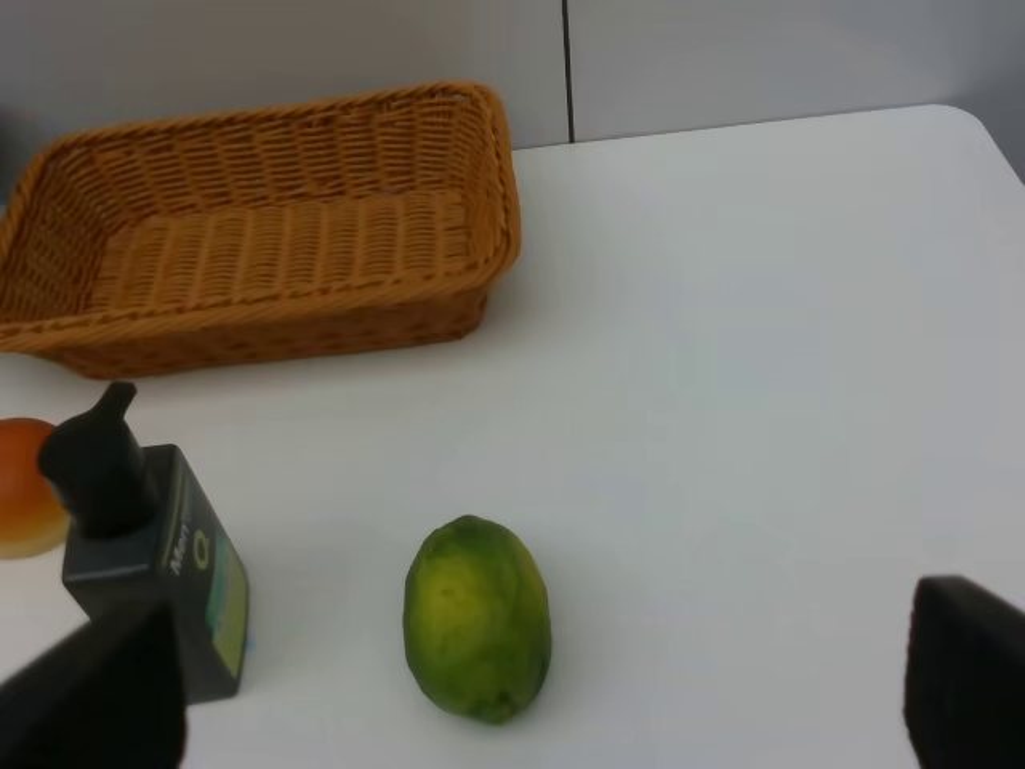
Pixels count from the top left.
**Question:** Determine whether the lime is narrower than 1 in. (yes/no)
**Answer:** No

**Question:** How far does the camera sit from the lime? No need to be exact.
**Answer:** 14 in

